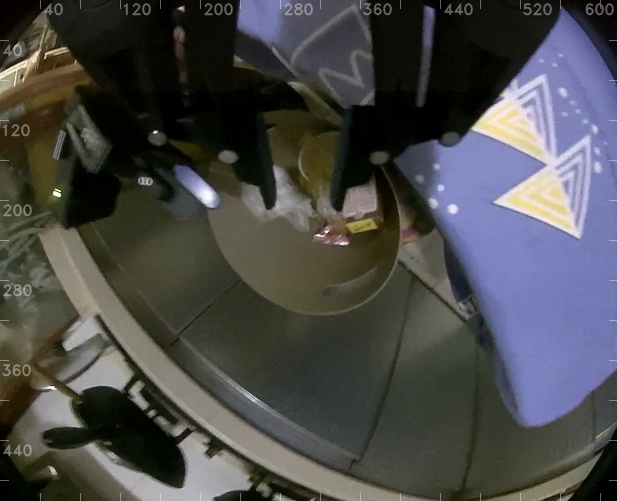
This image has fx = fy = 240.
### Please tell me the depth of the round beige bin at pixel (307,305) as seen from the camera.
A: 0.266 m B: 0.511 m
A

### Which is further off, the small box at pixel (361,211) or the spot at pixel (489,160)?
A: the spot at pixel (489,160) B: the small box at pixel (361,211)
B

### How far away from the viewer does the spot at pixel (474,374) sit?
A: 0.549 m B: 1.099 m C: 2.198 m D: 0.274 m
A

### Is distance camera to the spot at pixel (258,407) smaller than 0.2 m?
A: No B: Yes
A

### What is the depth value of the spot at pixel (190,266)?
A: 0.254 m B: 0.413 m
B

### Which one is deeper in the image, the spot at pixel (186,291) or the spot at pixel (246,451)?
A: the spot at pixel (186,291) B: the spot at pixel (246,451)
A

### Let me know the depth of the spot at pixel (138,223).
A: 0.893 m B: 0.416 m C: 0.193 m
B

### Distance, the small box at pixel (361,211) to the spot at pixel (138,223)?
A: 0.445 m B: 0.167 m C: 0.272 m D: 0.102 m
A

